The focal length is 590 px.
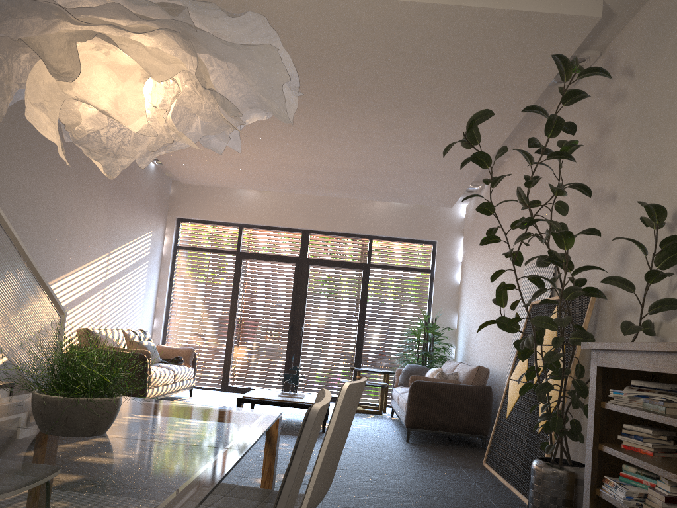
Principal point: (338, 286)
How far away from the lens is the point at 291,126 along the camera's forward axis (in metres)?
6.69

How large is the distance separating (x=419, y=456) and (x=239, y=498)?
3.90 metres

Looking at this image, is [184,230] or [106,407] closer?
[106,407]

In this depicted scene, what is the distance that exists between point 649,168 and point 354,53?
2469mm

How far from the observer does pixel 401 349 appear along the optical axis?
1007 cm

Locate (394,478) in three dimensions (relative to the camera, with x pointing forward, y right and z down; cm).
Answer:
(465, 44, 153)

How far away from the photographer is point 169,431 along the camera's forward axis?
180 centimetres

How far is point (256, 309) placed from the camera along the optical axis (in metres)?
10.2

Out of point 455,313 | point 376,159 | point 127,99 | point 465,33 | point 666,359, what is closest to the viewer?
point 127,99

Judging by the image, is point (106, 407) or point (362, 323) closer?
point (106, 407)

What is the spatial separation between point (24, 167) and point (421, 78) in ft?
12.8

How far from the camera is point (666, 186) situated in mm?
3529

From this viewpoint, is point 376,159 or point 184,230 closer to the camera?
point 376,159

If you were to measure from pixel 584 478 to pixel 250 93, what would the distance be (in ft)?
9.19

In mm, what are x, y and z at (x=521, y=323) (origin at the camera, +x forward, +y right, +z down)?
(5996, 1872, 384)

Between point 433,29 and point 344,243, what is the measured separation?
19.7 ft

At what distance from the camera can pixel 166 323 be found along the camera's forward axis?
10.1 m

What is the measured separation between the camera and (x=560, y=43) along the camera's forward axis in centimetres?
442

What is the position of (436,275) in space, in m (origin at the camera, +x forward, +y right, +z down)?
(10.01, 1.67, -0.18)

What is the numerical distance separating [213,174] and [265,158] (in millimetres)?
1441

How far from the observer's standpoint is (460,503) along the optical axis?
4.09 m

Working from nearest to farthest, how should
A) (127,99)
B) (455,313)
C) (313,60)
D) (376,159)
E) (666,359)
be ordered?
(127,99), (666,359), (313,60), (376,159), (455,313)

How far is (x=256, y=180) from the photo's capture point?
921 centimetres
